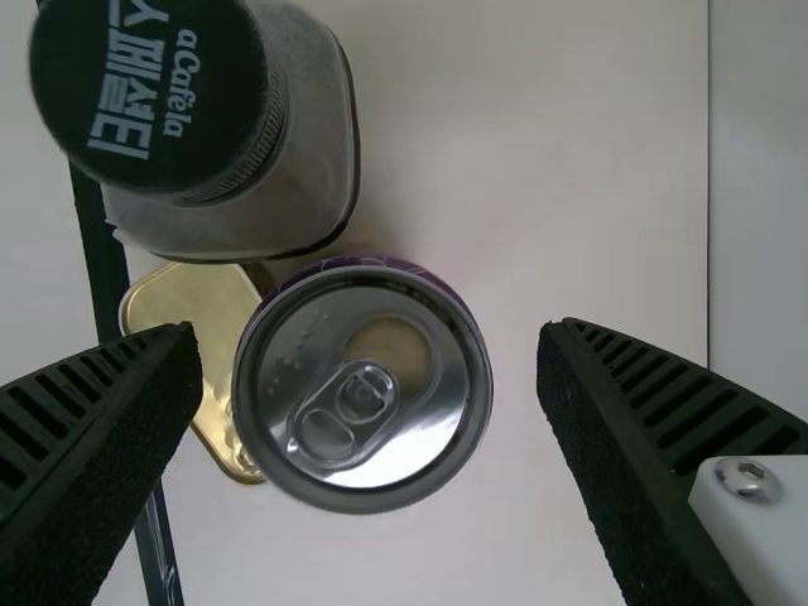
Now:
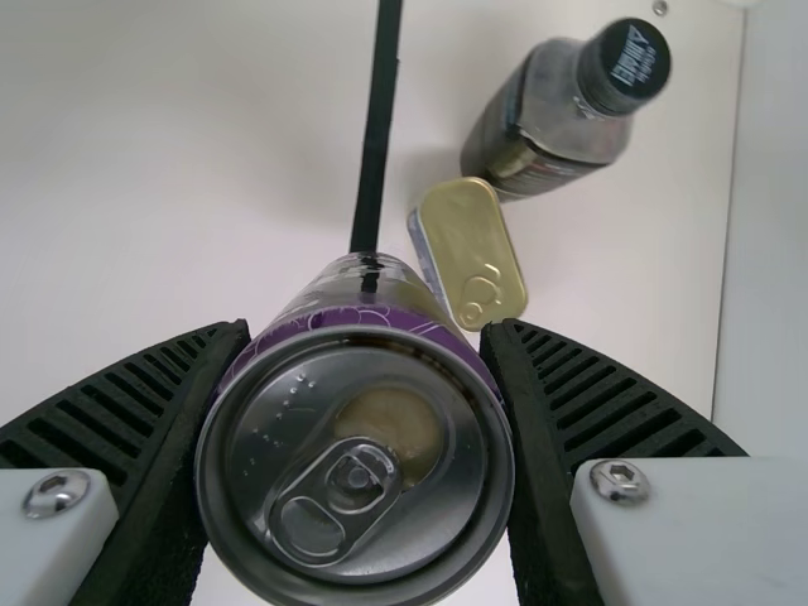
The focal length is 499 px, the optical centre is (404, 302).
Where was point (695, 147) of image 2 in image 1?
[636, 53]
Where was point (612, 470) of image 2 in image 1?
on the gripper
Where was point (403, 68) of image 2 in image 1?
hidden
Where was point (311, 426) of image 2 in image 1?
moved
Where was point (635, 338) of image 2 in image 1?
hidden
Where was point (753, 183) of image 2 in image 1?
[745, 98]
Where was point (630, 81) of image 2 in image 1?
[143, 148]
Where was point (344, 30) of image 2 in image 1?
out of view
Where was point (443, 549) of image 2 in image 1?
moved
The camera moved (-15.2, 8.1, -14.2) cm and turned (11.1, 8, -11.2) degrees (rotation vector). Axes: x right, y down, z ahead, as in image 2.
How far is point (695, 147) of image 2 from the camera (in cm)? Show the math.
In image 1: (636, 53)
Lens distortion: small
With the camera's turn undone = (636, 53) rotated by (-11.1, -8, 11.2) degrees = (574, 210)
Parallax in x = 574 - 695 = -121 px
Pixels from centre = 574 - 404 = 170 px
Depth = (focal length × move right - pixels from centre × move ahead) / parallax = (499 × (-15.2) - 170 × (-14.2)) / (-121) = (-7584.8 - (-2414)) / (-121) = -5170.8 / (-121) = 42.7 cm
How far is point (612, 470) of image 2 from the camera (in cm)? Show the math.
In image 1: it moves with the camera, so can't triangulate
Depth by eye ≈ 6.7 cm
